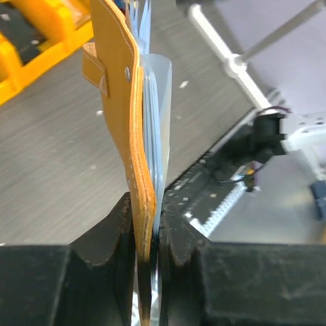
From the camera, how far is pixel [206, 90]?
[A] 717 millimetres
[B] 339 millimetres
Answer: A
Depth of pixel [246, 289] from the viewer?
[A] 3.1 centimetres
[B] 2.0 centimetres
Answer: A
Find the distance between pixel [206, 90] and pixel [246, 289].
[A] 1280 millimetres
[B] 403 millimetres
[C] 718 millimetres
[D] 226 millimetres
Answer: C
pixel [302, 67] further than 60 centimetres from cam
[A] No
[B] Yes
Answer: B
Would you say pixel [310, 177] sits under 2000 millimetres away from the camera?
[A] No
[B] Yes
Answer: B
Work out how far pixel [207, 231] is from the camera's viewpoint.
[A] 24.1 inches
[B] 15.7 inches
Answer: A
